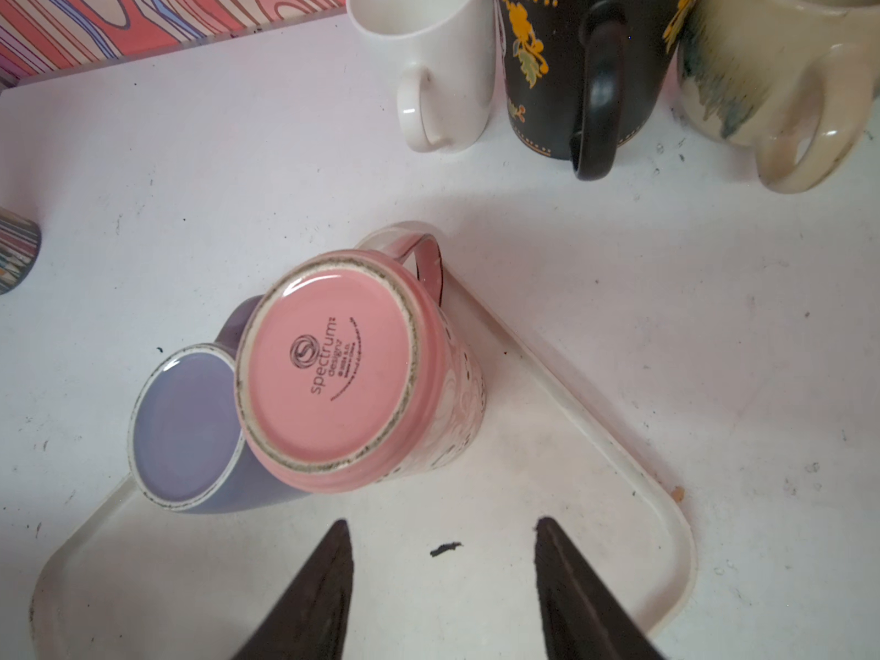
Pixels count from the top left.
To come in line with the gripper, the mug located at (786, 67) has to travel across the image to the left.
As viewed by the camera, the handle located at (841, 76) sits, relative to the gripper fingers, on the right.
